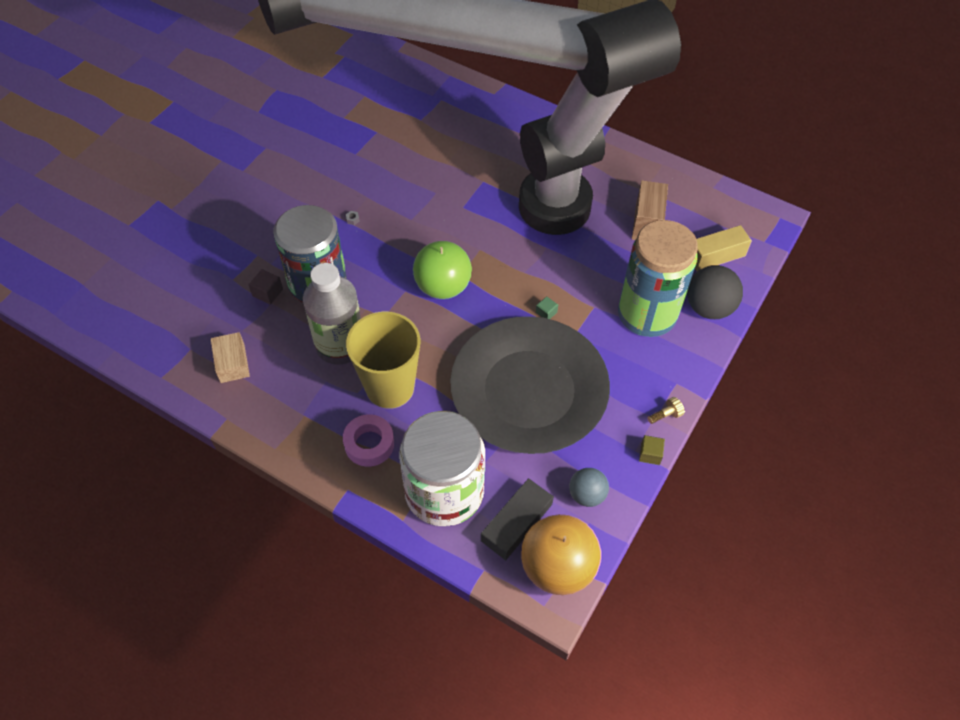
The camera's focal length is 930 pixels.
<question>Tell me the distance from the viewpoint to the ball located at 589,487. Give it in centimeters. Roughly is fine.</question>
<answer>99</answer>
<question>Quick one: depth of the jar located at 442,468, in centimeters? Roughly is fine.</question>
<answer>92</answer>
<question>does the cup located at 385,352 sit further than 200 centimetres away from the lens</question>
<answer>no</answer>
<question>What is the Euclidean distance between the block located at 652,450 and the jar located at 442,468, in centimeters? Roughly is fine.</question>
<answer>25</answer>
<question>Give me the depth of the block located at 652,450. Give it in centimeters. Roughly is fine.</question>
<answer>103</answer>
